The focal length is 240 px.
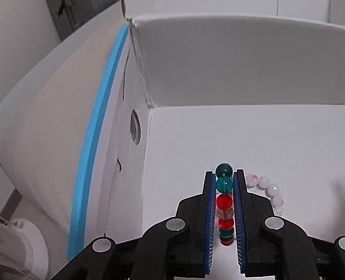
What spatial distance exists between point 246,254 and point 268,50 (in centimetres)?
20.3

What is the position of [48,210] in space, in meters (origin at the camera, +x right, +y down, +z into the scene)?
(-0.162, 0.090, 0.263)

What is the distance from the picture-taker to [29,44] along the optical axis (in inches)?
25.88

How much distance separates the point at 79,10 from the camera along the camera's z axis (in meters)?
0.572

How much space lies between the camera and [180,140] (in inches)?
10.28

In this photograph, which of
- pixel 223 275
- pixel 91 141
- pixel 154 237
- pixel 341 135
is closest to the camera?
pixel 154 237

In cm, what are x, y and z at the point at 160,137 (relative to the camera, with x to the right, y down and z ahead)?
(-1.3, -0.3, 26.6)

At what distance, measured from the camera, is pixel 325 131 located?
24.5cm

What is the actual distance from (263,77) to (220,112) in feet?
0.215

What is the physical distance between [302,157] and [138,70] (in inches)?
7.87

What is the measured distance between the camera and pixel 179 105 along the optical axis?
284 millimetres

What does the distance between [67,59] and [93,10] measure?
266 millimetres

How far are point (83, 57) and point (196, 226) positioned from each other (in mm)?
388

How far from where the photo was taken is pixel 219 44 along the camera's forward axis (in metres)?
0.208

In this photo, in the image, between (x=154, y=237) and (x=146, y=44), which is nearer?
(x=154, y=237)

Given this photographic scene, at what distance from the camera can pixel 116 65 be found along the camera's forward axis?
6.52 inches

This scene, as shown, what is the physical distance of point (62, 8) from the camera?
58.3cm

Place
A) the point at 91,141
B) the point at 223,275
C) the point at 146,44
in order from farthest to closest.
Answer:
1. the point at 146,44
2. the point at 223,275
3. the point at 91,141

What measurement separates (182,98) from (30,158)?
23.0 cm

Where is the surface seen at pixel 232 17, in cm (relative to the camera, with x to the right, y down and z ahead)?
(4.9, -10.8, 18.4)

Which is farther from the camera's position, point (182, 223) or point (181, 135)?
point (181, 135)

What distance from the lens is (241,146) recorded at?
0.249 metres

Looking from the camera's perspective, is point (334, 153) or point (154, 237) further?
point (334, 153)
